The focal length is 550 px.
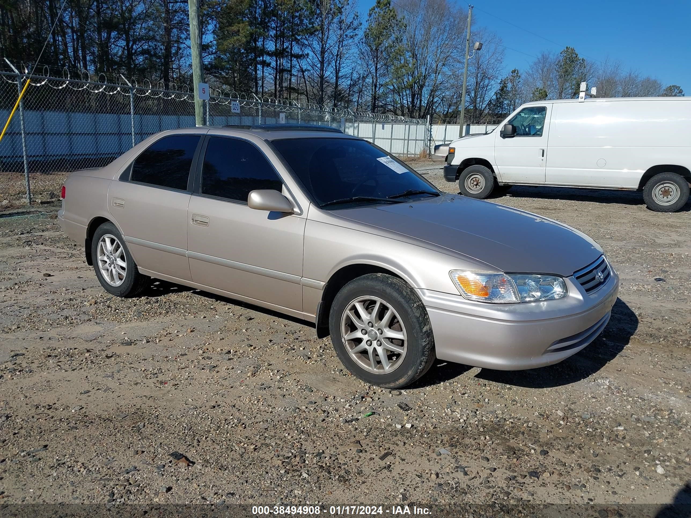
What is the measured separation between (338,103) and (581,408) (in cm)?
4723

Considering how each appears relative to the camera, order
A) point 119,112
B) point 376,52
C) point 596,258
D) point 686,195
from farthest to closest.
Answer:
1. point 376,52
2. point 119,112
3. point 686,195
4. point 596,258

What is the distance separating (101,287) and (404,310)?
367cm

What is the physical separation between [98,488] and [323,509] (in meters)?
1.06

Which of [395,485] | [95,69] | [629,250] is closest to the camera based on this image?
[395,485]

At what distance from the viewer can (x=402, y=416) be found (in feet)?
10.6

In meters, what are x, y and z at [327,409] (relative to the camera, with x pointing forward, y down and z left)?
(3.31, 0.91, 0.11)

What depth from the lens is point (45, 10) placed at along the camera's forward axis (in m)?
26.9

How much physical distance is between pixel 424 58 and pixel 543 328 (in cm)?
5140

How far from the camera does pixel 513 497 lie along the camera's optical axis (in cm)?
254

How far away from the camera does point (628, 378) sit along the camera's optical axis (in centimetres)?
375

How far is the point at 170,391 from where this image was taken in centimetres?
352

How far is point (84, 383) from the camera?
361 cm

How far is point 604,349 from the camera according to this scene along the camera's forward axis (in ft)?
13.9

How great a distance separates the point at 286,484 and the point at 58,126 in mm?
21533

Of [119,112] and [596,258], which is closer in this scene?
[596,258]

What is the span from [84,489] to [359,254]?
196 centimetres

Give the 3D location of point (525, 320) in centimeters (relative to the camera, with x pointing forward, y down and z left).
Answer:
(310, 35, -102)

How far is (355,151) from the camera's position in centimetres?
461

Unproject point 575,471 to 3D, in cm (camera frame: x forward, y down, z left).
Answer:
(274, 106, -115)

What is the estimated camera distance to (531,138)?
11867mm

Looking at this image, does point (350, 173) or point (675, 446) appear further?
point (350, 173)

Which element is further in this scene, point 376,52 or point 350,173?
point 376,52
